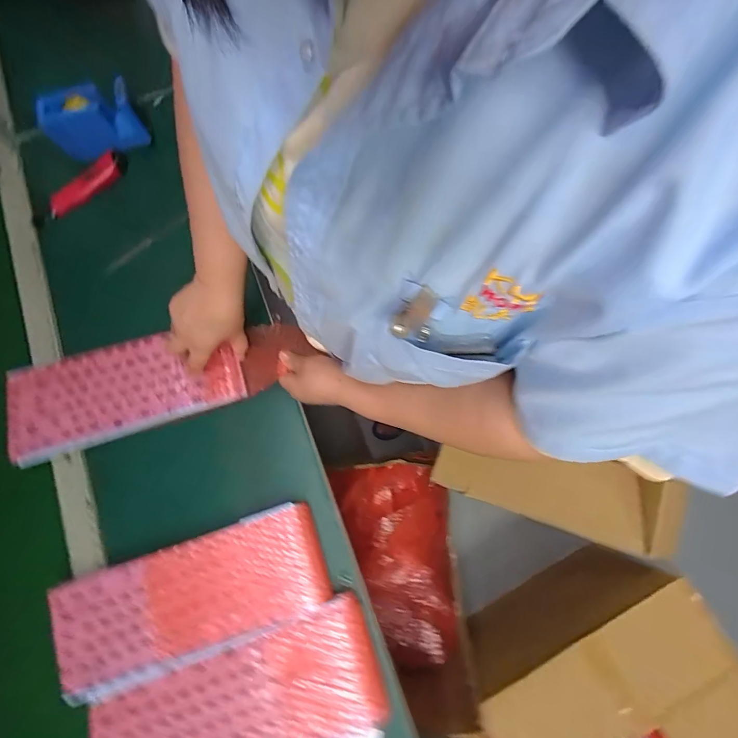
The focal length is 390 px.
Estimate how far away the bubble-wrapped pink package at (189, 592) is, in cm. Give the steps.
Edges: (55, 656), (322, 555)
Actual size: about 34.5 cm
Size in the image = sqrt((322 - 55)^2 + (656 - 555)^2) = 285 px
Distance from the camera = focal length * actual size / size in the image = 390 * 34.5 / 285 = 47.2 cm
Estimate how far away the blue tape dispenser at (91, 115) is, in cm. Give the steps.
Edges: (43, 133), (135, 109)
Actual size: about 14.5 cm
Size in the image = sqrt((135 - 43)^2 + (133 - 109)^2) = 95 px
Distance from the camera = focal length * actual size / size in the image = 390 * 14.5 / 95 = 59.5 cm
